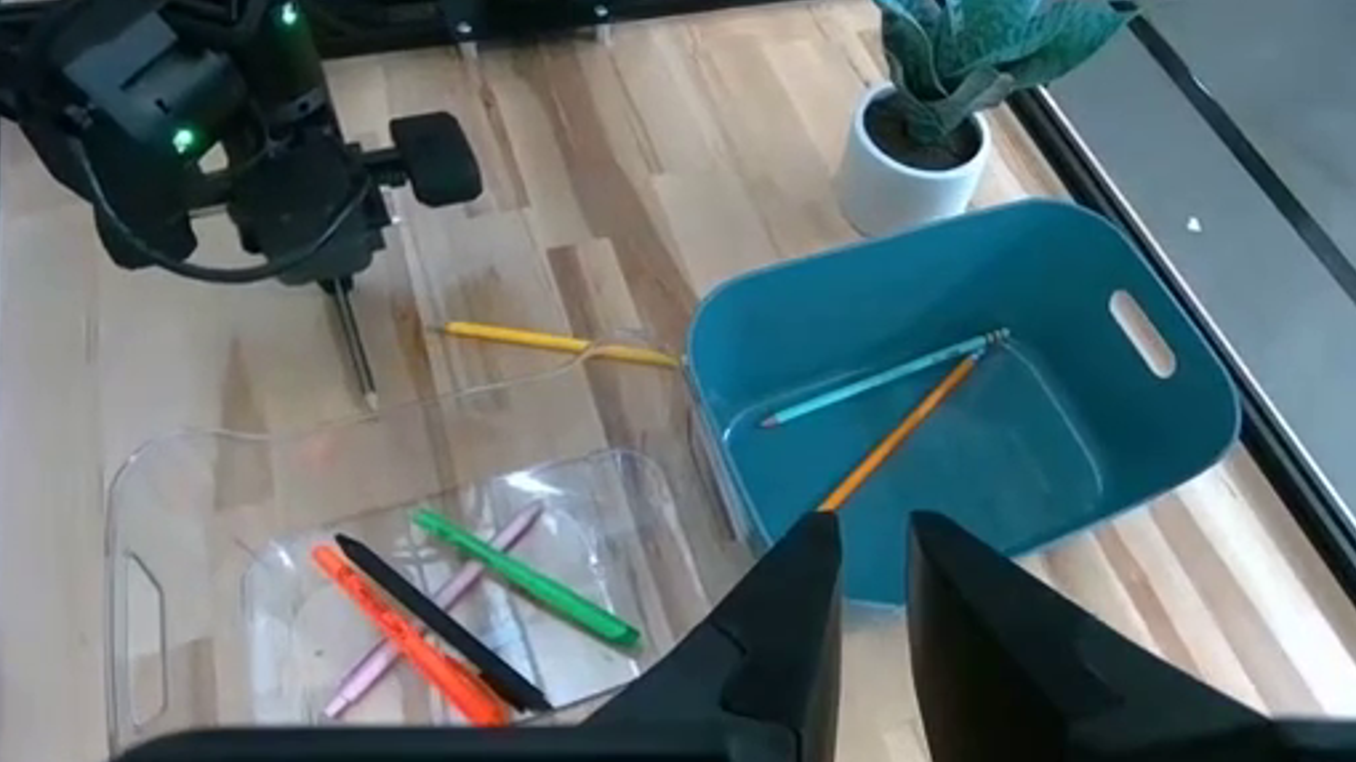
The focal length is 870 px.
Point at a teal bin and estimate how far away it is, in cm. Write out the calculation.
Location: (1072, 427)
Edges: (897, 237), (1023, 551)
Apparent span = √((1023 − 897)² + (551 − 237)²) = 338 px
Real span ≈ 20.8 cm
Depth = focal length × real span ÷ apparent span = 870 × 20.8 ÷ 338 = 53.5 cm
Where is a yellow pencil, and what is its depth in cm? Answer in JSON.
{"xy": [480, 331], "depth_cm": 54.8}
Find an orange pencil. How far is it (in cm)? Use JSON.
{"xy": [451, 678], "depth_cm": 44.3}
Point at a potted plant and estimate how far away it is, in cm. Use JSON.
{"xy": [973, 41], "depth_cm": 55.5}
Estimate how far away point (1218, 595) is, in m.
0.537
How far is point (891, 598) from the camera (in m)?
0.504
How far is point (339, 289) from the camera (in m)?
0.542
